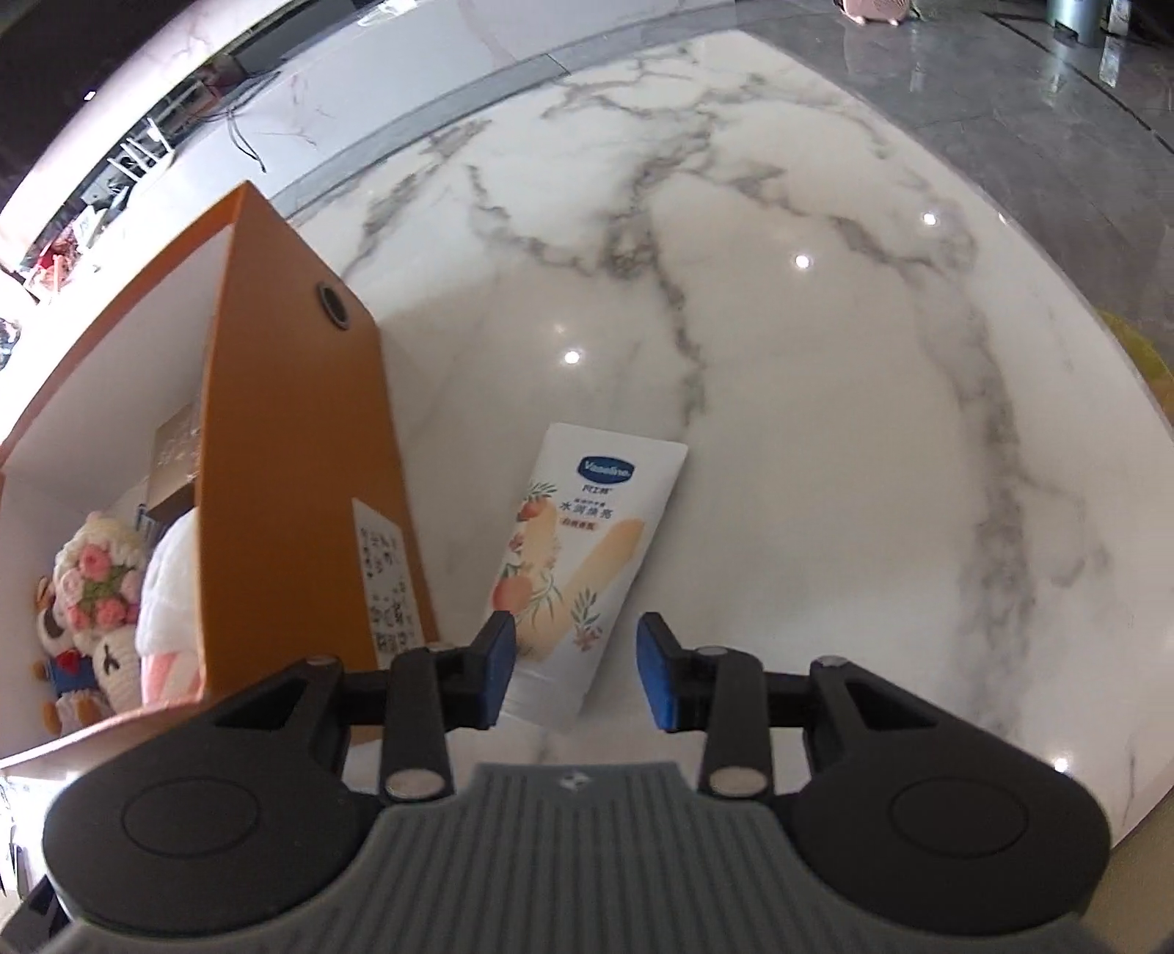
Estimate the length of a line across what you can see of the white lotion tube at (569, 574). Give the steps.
Physical size ≈ 4.5 cm
Edges: (506, 549), (625, 597)
Size in pixels = √((625 - 506)² + (597 - 549)²) = 128 px
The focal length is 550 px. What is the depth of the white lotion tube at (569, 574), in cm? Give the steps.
Distance = focal length · physical size / size in pixels = 550 · 4.5 / 128 = 19.3 cm
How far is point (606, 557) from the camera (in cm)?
18.2
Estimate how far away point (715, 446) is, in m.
0.206
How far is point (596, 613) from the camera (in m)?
0.174
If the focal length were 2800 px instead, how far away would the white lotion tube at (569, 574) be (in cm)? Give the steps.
Distance = focal length · physical size / size in pixels = 2800 · 4.5 / 128 = 98.4 cm
